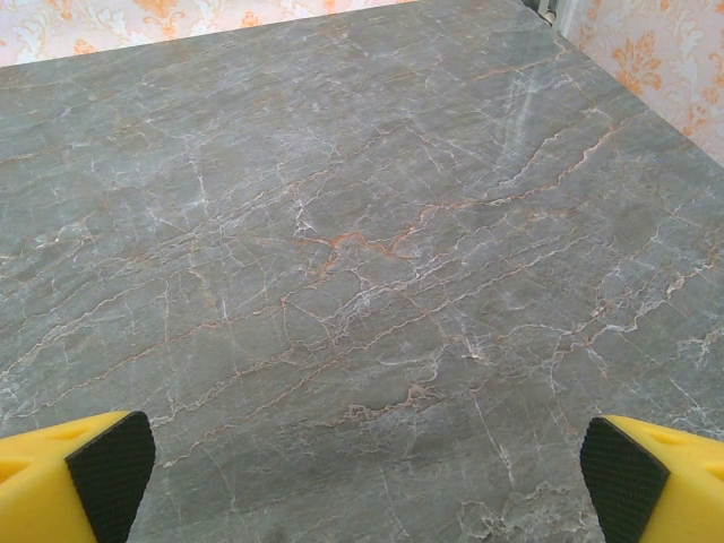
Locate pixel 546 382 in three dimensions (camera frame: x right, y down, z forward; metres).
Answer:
(0.067, 0.043, 0.164)

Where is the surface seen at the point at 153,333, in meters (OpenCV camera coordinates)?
(-0.090, 0.028, 0.186)

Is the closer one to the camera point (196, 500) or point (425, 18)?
point (196, 500)

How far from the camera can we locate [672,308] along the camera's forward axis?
18.2cm

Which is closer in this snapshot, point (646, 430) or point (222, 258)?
point (646, 430)

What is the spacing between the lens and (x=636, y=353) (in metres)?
0.170

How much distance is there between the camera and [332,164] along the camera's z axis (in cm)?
25.1

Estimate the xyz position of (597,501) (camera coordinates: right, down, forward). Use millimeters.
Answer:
(47, 47, 89)

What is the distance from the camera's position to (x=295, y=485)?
5.74 inches

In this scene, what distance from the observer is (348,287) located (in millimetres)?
196

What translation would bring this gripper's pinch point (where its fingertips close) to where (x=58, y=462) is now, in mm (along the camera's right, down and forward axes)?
(-49, -5, -25)

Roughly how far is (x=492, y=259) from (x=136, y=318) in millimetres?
160

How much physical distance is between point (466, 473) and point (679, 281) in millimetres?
128

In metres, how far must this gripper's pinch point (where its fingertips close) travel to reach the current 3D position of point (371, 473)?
0.064

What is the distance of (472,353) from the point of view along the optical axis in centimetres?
17.3

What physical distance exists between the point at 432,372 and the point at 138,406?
11.2 centimetres

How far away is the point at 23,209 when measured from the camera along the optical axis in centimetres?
23.9

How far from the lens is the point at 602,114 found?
270 millimetres

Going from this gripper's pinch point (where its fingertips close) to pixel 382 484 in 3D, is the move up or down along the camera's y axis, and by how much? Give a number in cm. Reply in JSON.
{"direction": "down", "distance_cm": 3.6}

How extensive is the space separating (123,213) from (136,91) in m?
0.132

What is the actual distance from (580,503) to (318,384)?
0.315 feet

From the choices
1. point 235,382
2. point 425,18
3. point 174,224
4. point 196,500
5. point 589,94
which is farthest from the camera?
point 425,18

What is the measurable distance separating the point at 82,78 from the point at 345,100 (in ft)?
0.674

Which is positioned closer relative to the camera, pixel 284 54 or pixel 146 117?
pixel 146 117

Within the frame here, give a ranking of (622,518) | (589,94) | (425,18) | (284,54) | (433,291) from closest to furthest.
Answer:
(622,518) → (433,291) → (589,94) → (284,54) → (425,18)

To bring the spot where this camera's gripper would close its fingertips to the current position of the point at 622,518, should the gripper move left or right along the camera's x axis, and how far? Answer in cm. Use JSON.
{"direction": "right", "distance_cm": 4.7}

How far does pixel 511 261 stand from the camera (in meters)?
0.201
